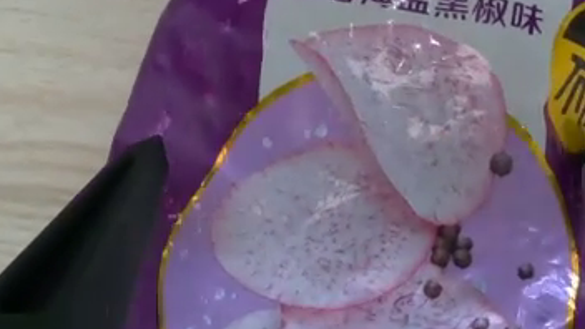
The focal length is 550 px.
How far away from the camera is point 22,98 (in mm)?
211

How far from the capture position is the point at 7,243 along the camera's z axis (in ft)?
0.672

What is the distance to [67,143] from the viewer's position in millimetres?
207

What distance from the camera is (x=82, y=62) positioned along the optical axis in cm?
21.1

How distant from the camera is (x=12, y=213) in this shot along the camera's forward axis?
0.206 metres

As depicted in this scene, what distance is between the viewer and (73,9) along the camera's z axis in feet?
0.700
